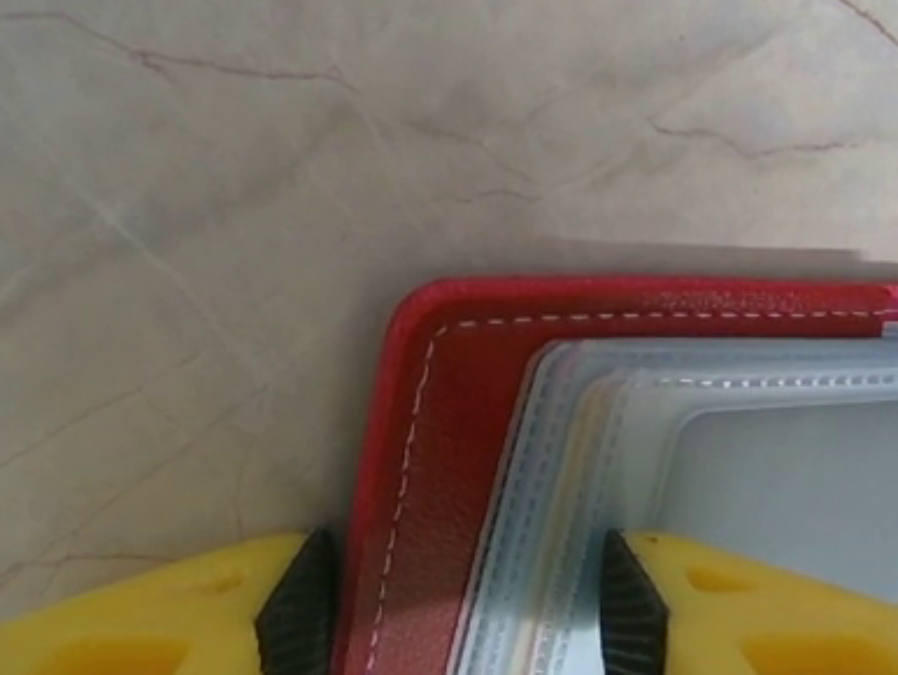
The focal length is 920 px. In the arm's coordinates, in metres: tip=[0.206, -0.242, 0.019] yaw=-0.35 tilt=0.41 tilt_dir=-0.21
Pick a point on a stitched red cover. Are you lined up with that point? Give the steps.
Stitched red cover: pixel (461, 345)
Spot straight below the gripper: (464, 579)
Offset right in the image ≈ 0.000 m
Offset up in the image ≈ 0.028 m
Image right, in the arm's axes = (cos(yaw), sin(yaw)) = (cos(-0.35), sin(-0.35)) = (0.939, -0.343)
Image up, in the arm's axes = (-sin(yaw), cos(yaw)) = (0.343, 0.939)
Move = offset right × image right + offset up × image up = 0.000 × (0.939, -0.343) + 0.028 × (0.343, 0.939) = (0.010, 0.026) m
Goal = tip + move = (0.206, -0.242) + (0.010, 0.026) = (0.216, -0.216) m
Length of the move = √(0.010² + 0.026²) = 0.028 m
Lined up (within 0.02 m)? 0.028 ≥ 0.02, so no
